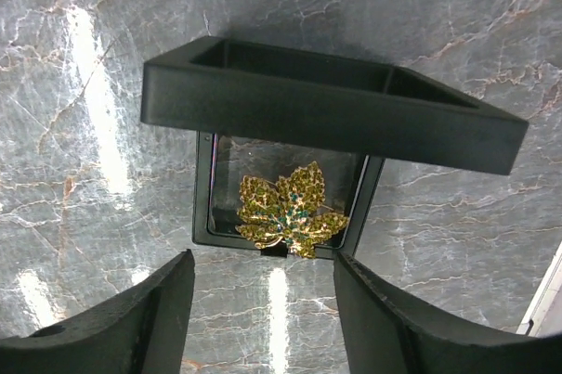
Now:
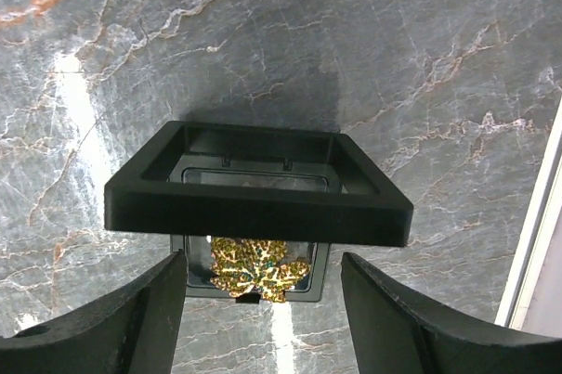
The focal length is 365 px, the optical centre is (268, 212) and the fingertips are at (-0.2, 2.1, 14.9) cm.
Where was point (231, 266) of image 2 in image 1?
[260, 212]
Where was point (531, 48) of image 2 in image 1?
out of view
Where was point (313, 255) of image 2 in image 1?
[352, 209]
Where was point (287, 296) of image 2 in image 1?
[317, 252]
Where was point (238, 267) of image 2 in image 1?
[268, 215]
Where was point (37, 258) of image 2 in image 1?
[46, 191]
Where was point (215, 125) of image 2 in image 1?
[259, 45]
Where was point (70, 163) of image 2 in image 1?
[87, 82]
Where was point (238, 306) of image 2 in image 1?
[260, 261]
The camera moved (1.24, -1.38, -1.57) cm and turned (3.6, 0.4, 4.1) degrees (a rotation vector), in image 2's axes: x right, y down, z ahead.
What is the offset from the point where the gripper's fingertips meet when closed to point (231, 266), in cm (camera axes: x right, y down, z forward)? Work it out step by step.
Same point in image 1: (260, 212)
Lens distortion: small
With the camera's turn undone = (260, 212) rotated by (-3.6, -0.4, -4.1) degrees = (258, 236)
Shift in y = 236 - 266 = -30 px
Pixels from centre = 236 - 212 = 24 px
Depth = (focal length * move down - pixels from centre * move ahead) / shift = (365 * (-1.38) - 24 * (-1.57)) / (-30) = (-503.7 - (-37.68)) / (-30) = -466.02 / (-30) = 15.5 cm
Right of the camera = (x - centre x) * depth / focal length = (231 - 268) * 15.5 / 365 = -1.6 cm
Down from the camera = (y - centre y) * depth / focal length = (266 - 212) * 15.5 / 365 = 2.3 cm
Offset = (right, down, depth) - fingertips = (-1.6, 2.3, 15.5) - (-0.2, 2.1, 14.9) = (-1.4, 0.2, 0.6) cm
Between the fingers? yes
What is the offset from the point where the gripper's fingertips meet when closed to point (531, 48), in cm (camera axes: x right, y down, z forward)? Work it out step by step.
Same point in image 1: out of view, so can't triangulate
Depth: about 13.4 cm
Right of the camera: about 9.8 cm
Down from the camera: about -6.1 cm
Offset = (right, down, depth) - fingertips = (9.8, -6.1, 13.4) - (-0.2, 2.1, 14.9) = (10.0, -8.2, -1.5) cm
Between the fingers? no
